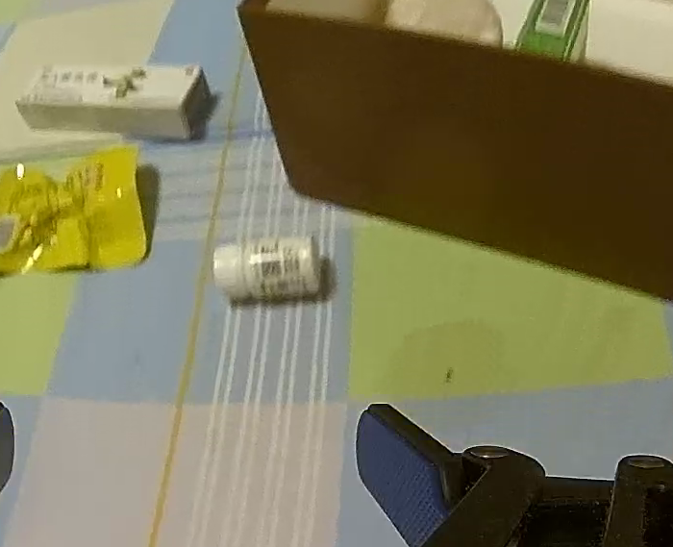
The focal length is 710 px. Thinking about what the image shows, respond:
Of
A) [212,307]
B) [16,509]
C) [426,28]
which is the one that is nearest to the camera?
[16,509]

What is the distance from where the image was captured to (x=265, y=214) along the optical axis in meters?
0.38

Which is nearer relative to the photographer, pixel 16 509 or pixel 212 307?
pixel 16 509

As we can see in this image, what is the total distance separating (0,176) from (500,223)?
0.989 ft

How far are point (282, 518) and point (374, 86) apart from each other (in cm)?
18.0

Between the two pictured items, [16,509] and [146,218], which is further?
[146,218]

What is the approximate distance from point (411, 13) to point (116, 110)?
187 millimetres

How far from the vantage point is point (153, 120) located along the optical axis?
41.7cm

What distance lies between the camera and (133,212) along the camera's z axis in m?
0.38

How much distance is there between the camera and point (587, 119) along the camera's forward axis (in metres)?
0.26

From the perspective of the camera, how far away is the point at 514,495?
0.09 meters

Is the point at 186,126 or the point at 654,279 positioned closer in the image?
the point at 654,279

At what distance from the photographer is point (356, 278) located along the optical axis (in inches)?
13.73

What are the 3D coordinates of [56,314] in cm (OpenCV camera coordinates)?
(-14.6, 2.3, 35.7)

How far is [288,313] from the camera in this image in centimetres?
34.0

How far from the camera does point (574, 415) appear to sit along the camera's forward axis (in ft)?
0.95

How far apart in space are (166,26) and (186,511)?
36.4 cm

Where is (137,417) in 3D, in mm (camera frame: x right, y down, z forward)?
(-89, 66, 315)

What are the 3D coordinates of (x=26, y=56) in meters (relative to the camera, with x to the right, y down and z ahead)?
(-0.240, -0.173, 0.512)

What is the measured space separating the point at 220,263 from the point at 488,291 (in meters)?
0.13

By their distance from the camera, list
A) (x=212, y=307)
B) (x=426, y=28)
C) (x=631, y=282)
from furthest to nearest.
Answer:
(x=426, y=28), (x=212, y=307), (x=631, y=282)

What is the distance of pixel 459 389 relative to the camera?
305 millimetres

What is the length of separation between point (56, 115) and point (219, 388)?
232 millimetres
